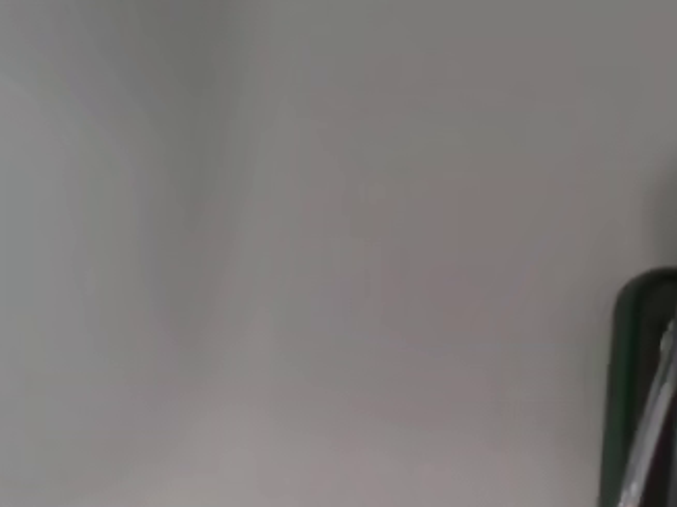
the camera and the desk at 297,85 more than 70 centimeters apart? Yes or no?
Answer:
No
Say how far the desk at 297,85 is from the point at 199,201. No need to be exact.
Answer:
3 centimeters
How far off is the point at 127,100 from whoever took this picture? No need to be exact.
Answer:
27 centimeters
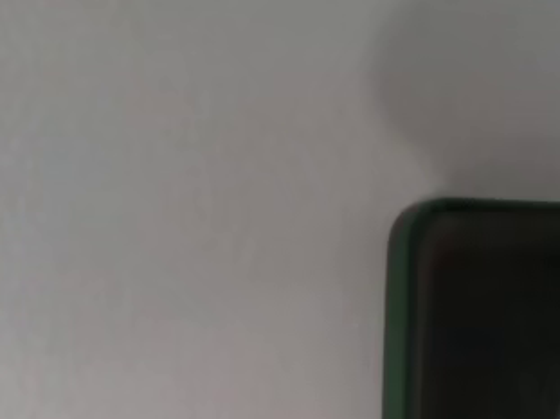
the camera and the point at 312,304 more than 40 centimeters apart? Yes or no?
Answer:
No
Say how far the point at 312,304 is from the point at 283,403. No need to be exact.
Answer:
2 centimeters
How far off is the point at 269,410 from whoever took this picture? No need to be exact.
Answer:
22 centimeters
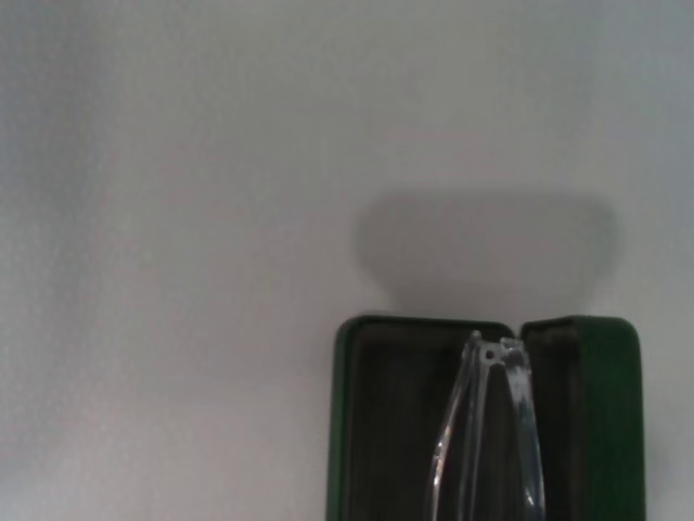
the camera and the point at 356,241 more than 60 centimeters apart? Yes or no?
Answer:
No
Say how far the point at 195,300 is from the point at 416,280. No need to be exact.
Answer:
8 centimeters
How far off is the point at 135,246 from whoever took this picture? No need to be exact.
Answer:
23 centimeters
